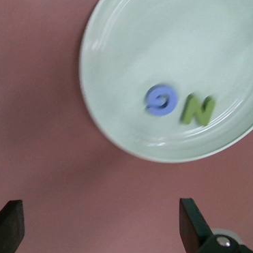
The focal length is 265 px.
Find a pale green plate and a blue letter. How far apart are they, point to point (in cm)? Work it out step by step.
Pale green plate: at (193, 18), depth ≈ 23.9 cm
Blue letter: at (159, 99), depth ≈ 26.2 cm
Offset in the image plane ≈ 7.8 cm
Depth offset = 26.2 − 23.9 = 2.3 cm
Straight-line distance = √(offset in the image plane² + depth offset²) = √(7.8² + 2.3²) = 8.1 cm
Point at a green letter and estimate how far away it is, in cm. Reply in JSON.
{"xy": [197, 108], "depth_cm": 27.0}
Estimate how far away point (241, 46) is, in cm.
25.5
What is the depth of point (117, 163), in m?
0.293
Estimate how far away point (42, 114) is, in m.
0.257
